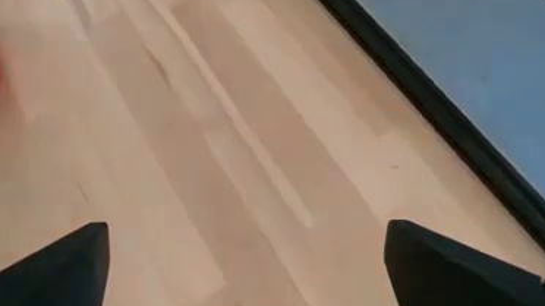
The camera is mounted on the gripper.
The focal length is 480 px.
What's the distance from my viewpoint to the bare counter at (180, 164)? No need to be exact.
Answer:
17 inches
what is distance of the spot at (441, 75) to the camera
No need to be exact.
Answer:
61 inches
What's the range from the camera to the spot at (230, 88)? No need to be exact.
Answer:
19 inches
I want to know how far the bare counter at (180, 164) is from the spot at (440, 56). No need to be exact.
Answer:
53 inches
hey which is further back, the spot at (53, 95) or the spot at (440, 56)
Answer:
The spot at (440, 56)
is the spot at (522, 139) behind the spot at (449, 0) depth-wise
Yes or no?
Answer:
No
If I'm looking through this camera, how far away is the spot at (43, 126)? No need to be exact.
Answer:
17 inches
